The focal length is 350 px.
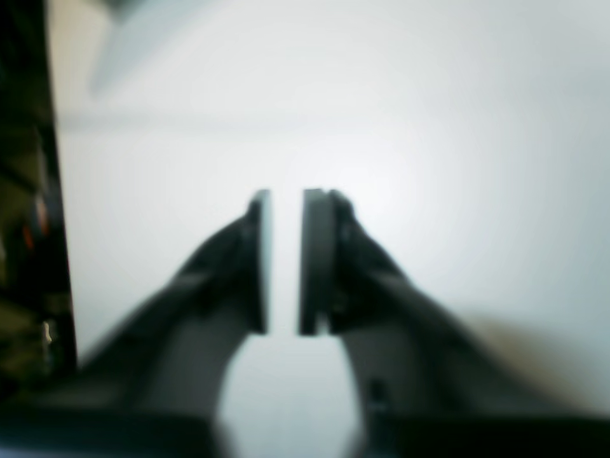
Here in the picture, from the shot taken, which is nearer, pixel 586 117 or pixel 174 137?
pixel 586 117

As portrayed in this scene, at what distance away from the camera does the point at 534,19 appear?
0.225m

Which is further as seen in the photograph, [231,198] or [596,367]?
[231,198]

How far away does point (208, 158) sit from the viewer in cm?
35.8

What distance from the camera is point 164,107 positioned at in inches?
16.14

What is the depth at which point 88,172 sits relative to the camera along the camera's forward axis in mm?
472

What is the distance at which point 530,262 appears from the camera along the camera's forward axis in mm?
202

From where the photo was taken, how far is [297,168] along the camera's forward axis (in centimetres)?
29.7

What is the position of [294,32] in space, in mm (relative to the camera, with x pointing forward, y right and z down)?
(329, -10, -187)

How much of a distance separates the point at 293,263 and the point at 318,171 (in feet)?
0.257

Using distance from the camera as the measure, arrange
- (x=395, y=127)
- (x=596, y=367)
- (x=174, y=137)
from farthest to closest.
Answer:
(x=174, y=137) > (x=395, y=127) > (x=596, y=367)

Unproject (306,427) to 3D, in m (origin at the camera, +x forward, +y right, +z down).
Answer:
(0.251, 0.001, 0.145)

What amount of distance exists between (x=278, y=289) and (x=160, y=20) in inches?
15.32

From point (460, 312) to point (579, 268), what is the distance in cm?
6.6

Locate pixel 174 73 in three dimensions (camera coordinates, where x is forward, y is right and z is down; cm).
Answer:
(41.2, -15.8, -18.8)

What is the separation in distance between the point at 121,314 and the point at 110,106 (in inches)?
11.08

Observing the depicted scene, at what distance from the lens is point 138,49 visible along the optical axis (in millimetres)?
447

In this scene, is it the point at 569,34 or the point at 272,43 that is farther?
the point at 272,43

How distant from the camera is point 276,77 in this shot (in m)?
0.330

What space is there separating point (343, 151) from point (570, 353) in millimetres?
192

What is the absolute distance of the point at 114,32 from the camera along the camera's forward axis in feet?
1.523

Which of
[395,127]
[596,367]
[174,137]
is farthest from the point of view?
[174,137]

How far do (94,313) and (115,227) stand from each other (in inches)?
4.30
